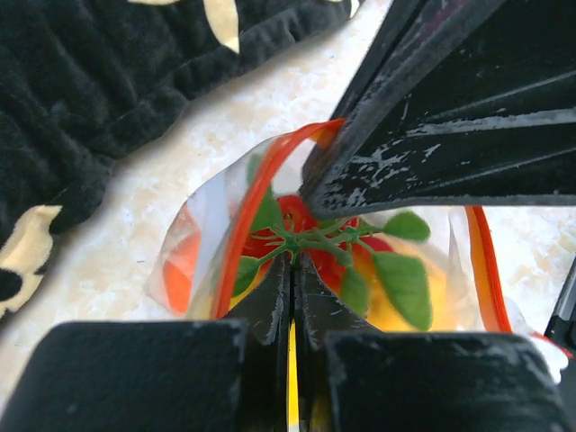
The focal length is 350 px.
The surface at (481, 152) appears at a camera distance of 8 centimeters.
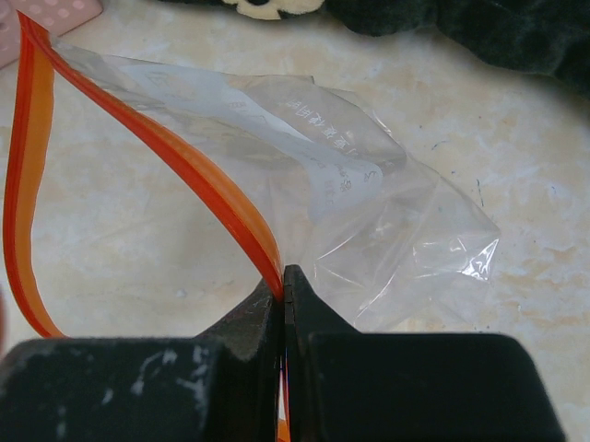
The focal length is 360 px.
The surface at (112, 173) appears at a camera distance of 32 centimeters.
